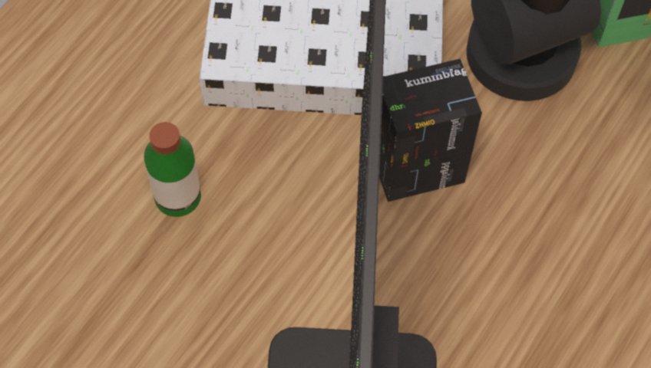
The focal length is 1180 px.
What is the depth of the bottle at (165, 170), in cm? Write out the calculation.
True span ≈ 4.9 cm
Opposite edges: (147, 174), (195, 164)
Span in pixels = √((195 - 147)² + (174 - 164)²) = 49 px
Depth = focal length × true span / span in pixels = 1180 × 4.9 / 49 = 118.0 cm
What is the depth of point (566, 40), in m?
1.287
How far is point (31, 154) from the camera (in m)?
1.310
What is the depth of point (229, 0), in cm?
134.1
